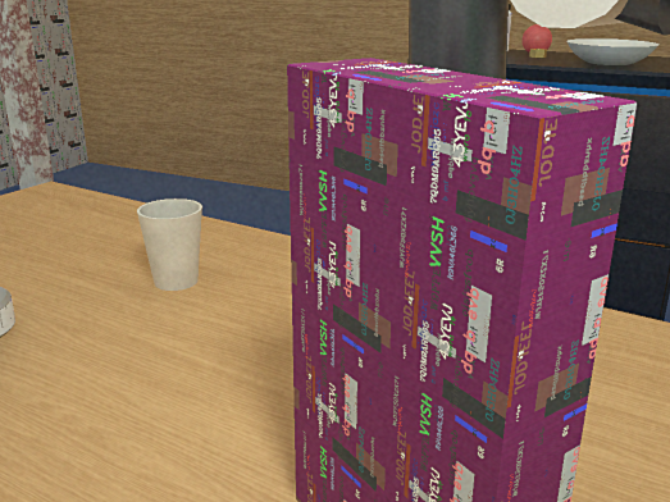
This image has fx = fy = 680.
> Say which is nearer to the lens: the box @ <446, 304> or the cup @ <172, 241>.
The box.
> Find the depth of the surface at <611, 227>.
27.8 cm.
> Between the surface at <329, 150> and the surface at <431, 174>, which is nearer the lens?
The surface at <431, 174>.
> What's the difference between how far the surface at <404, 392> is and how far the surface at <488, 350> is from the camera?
5.7 cm.
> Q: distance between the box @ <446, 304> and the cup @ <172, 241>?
50.8 cm.
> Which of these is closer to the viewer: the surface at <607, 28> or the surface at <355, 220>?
The surface at <355, 220>.
